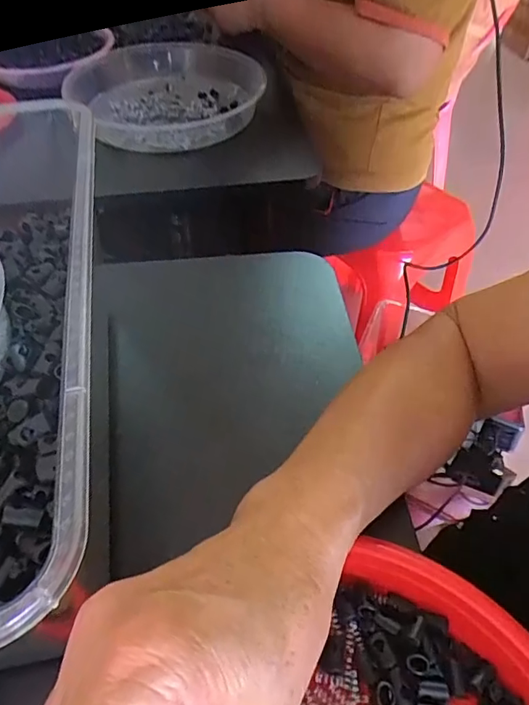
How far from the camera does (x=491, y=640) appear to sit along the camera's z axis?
0.228 meters

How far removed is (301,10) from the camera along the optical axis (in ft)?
1.735

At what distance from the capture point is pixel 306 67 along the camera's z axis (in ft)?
2.079

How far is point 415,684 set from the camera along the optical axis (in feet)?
0.731

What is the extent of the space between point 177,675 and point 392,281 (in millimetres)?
864

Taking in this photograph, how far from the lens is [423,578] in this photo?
0.789ft

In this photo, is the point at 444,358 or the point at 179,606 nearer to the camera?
the point at 179,606

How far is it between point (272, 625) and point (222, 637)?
18 millimetres

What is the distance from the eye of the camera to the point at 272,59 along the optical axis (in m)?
0.669

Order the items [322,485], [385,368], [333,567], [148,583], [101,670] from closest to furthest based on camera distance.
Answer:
[101,670]
[148,583]
[333,567]
[322,485]
[385,368]

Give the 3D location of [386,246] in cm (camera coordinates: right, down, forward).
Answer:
(21.9, -19.0, 88.6)

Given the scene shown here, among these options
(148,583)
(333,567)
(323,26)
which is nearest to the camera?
(148,583)

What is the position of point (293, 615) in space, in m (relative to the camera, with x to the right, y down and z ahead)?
(0.009, 0.085, 0.159)

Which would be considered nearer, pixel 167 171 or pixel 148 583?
pixel 148 583

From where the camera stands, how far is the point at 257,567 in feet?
0.552

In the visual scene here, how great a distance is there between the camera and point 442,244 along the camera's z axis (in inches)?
36.68

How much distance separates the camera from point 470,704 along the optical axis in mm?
223

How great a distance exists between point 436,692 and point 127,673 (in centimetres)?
16.5

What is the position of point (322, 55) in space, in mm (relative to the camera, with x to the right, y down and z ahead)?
(69, -350, 580)

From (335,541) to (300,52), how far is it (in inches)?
24.06

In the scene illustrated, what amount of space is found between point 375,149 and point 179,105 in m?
0.306

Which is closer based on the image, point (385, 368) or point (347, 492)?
point (347, 492)

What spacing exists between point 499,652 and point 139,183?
0.569m
